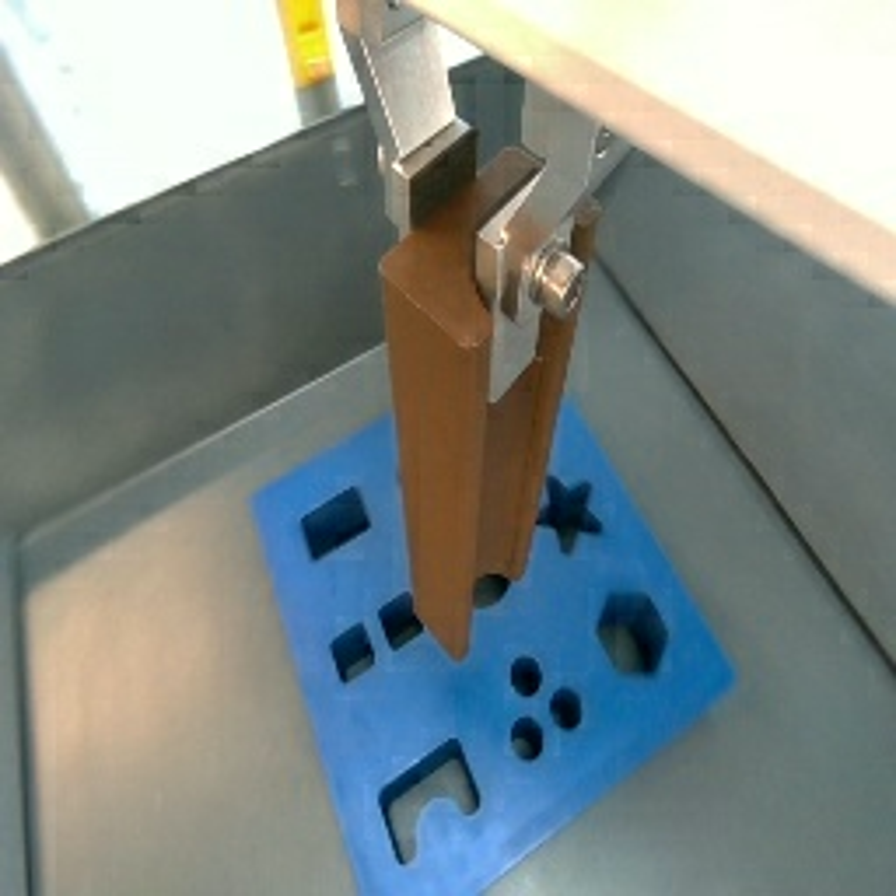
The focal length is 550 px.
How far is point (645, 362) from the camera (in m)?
0.471
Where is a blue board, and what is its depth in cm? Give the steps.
Location: (589, 663)
Opposite edges: (313, 723), (645, 529)
Apparent span = √((645 - 313)² + (723 - 529)²) = 385 px
Actual span ≈ 22.4 cm
Distance = focal length · actual span / apparent span = 550 · 22.4 / 385 = 32.0 cm
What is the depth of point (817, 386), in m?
0.356
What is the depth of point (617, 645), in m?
0.365
